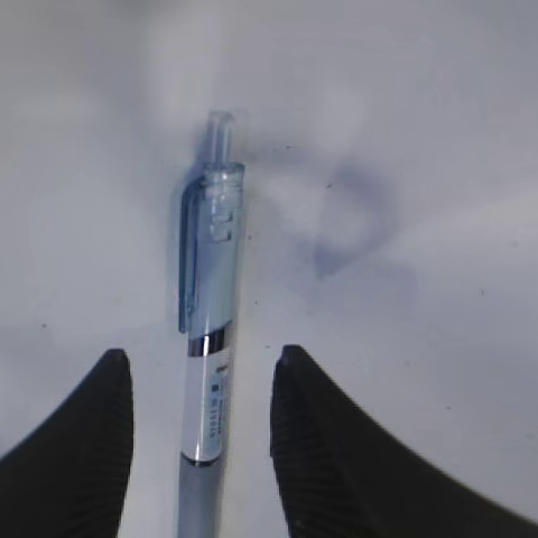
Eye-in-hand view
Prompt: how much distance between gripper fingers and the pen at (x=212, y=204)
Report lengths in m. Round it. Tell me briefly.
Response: Distance from the claw tips to the pen at (x=212, y=204) is estimated at 0.04m.

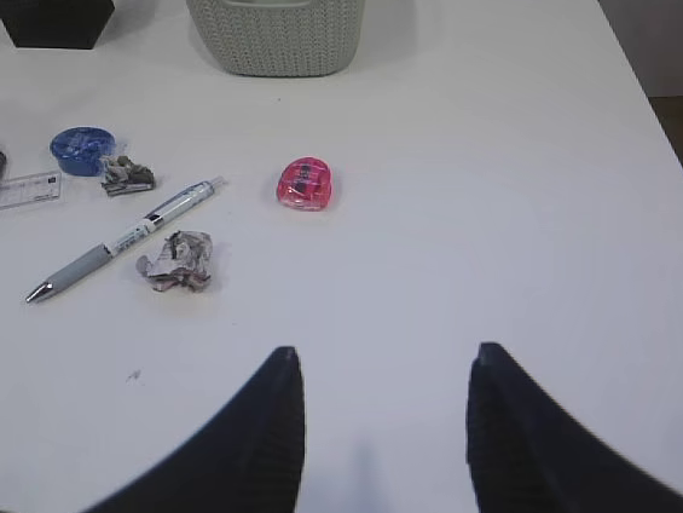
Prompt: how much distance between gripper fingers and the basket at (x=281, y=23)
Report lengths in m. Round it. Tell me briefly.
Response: Distance from the claw tips to the basket at (x=281, y=23) is estimated at 0.41m.

